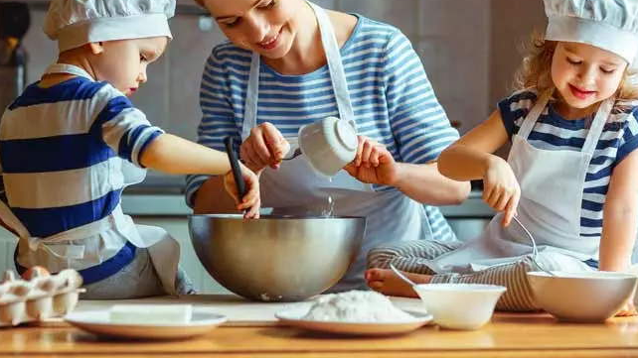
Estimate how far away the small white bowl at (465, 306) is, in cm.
205.0
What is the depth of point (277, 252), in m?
2.31
